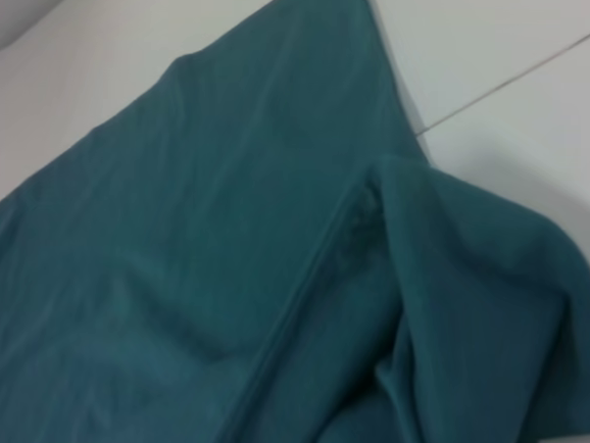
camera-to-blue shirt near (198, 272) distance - 15 inches.
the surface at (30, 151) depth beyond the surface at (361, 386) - 16 inches.
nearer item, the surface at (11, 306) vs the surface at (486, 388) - The surface at (486, 388).
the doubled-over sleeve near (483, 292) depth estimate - 9 inches.
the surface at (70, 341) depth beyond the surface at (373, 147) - 3 inches.
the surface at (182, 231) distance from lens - 17 inches.
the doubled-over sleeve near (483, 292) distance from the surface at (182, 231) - 9 inches.
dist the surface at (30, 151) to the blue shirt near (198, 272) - 14 inches.
